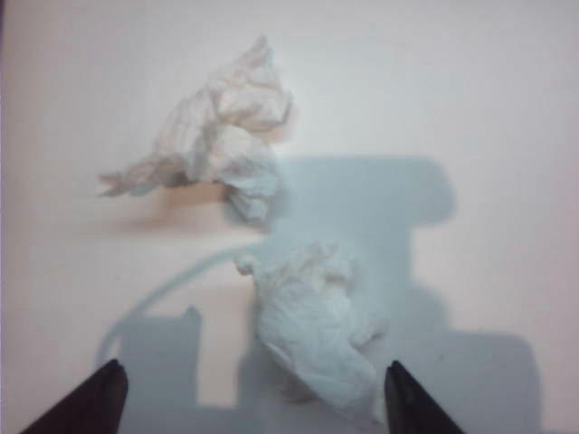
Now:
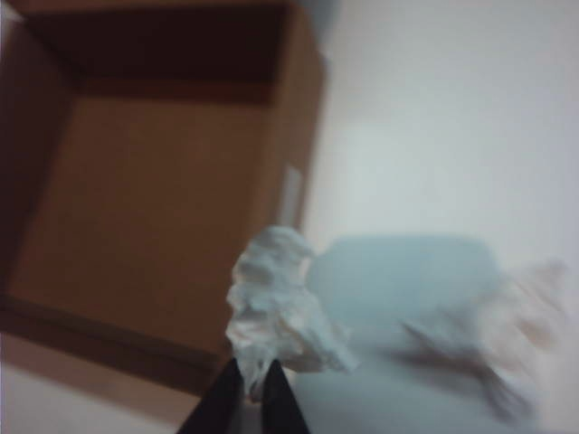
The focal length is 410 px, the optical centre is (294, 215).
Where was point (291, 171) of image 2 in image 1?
out of view
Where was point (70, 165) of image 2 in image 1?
out of view
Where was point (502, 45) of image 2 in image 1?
out of view
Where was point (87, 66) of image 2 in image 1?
out of view
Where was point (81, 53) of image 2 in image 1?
out of view
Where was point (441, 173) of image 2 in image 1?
out of view
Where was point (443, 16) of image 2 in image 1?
out of view
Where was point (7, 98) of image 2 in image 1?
out of view
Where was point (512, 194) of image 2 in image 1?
out of view
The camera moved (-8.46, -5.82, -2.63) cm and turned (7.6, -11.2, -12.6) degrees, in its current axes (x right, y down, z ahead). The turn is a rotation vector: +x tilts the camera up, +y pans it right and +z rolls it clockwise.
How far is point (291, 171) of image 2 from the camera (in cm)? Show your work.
In image 1: out of view, so can't triangulate
Depth: about 20.8 cm
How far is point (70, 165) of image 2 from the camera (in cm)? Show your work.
In image 1: out of view, so can't triangulate
Depth: about 29.7 cm
